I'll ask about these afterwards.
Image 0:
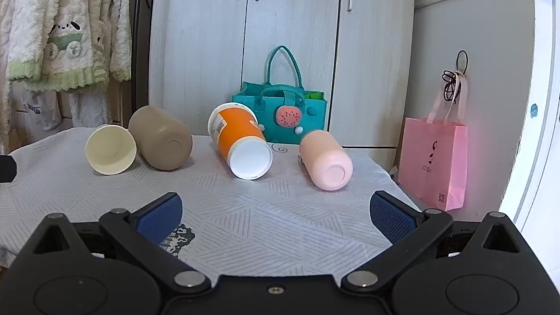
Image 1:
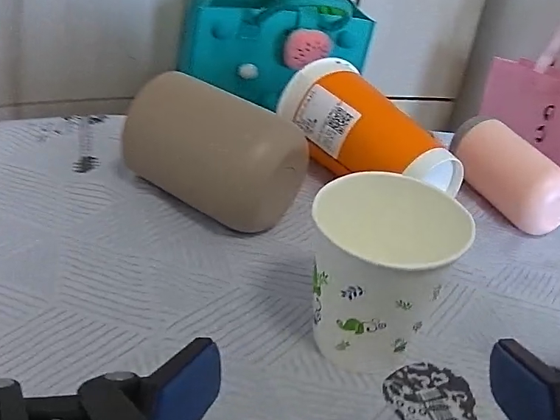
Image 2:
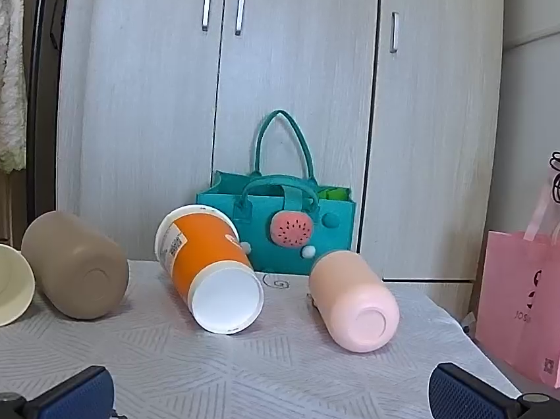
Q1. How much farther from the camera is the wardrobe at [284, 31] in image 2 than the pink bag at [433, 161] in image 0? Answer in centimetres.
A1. 14.5 cm

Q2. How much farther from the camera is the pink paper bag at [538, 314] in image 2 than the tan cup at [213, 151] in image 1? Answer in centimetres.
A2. 52.0 cm

